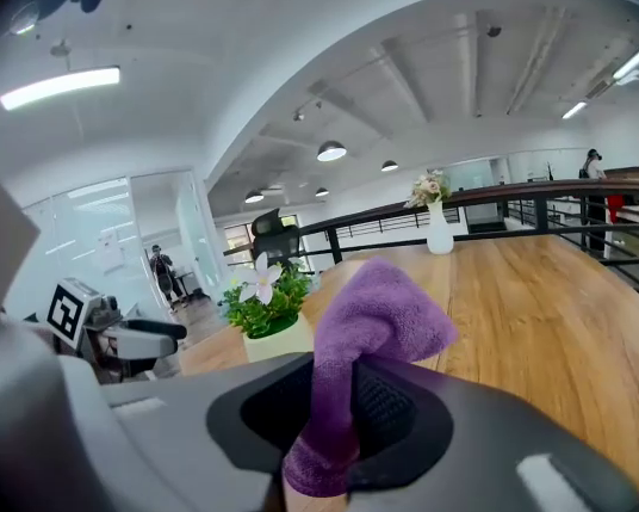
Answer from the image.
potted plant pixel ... (267,310)
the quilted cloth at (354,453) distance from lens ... not in this picture
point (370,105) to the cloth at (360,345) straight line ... 533.0 centimetres
